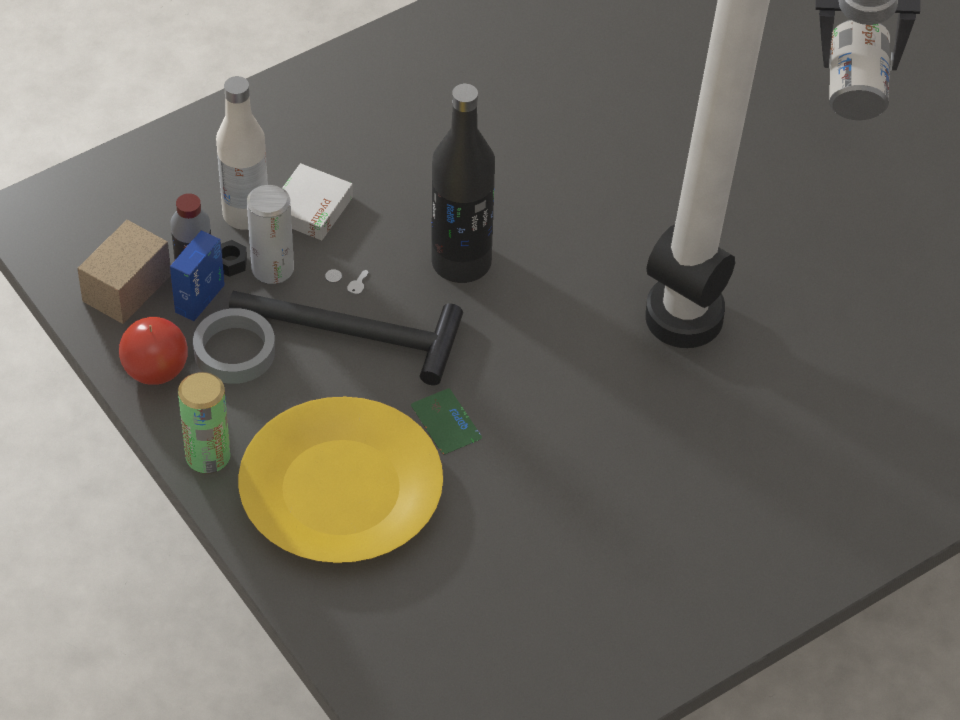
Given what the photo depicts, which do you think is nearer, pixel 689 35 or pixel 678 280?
pixel 678 280

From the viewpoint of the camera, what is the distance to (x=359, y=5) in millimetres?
4491

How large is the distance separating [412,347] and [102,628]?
0.753 metres

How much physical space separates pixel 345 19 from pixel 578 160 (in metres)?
1.120

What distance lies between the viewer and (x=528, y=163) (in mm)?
3450

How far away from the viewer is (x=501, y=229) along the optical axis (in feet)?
11.084

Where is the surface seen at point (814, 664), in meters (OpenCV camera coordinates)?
(0.466, 0.424, 3.694)

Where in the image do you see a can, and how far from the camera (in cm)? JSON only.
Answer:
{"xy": [270, 234], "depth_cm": 323.6}

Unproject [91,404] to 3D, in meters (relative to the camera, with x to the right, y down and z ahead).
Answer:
(-0.579, 0.066, 3.953)

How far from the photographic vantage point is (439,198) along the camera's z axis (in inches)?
126.66

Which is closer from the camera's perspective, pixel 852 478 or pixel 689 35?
pixel 852 478

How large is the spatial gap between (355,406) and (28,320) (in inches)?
40.84

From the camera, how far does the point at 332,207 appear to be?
11.025 ft

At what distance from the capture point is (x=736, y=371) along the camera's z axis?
324.2 cm

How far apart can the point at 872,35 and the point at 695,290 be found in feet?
1.408

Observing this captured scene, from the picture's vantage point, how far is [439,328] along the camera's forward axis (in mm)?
3243

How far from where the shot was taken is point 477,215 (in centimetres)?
322.8

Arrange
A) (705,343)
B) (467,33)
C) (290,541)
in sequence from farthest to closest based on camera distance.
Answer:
1. (467,33)
2. (705,343)
3. (290,541)
